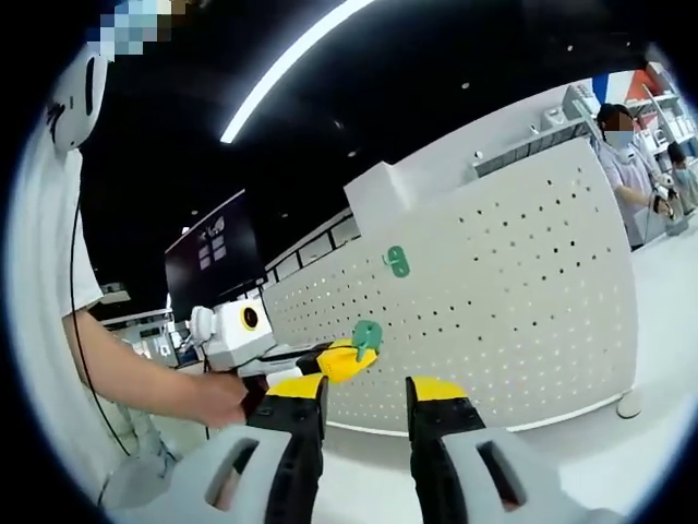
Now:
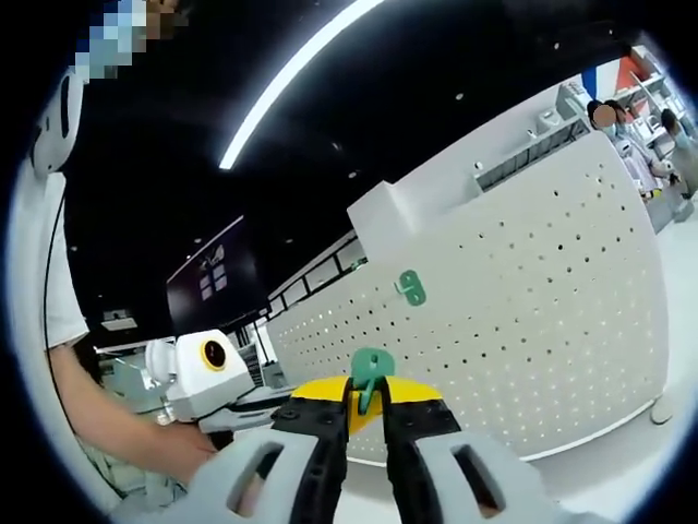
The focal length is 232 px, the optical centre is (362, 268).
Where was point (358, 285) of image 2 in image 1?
[349, 256]
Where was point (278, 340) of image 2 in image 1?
[274, 307]
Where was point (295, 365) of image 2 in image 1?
[288, 330]
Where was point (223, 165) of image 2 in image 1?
[223, 139]
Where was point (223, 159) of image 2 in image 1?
[224, 133]
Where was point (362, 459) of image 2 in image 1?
[346, 424]
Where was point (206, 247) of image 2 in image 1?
[206, 218]
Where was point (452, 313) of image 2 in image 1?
[431, 286]
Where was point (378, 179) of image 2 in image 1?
[377, 160]
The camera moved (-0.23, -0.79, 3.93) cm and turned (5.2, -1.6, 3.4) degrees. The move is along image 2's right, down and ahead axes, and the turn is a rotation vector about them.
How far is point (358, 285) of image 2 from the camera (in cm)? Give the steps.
Match in image 1: (349, 256)
Lens distortion: small
Corrected for the turn = (349, 256) rotated by (-5.2, 1.6, -3.4) degrees = (355, 278)
Disparity in y = 278 - 285 = -7 px, too small to triangulate
Estimated depth ~ 33.3 cm
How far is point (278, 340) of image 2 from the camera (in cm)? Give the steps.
Match in image 1: (274, 307)
Lens distortion: small
Corrected for the turn = (274, 307) rotated by (-5.2, 1.6, -3.4) degrees = (283, 334)
Disparity in y = 334 - 340 = -6 px, too small to triangulate
Estimated depth ~ 48.1 cm
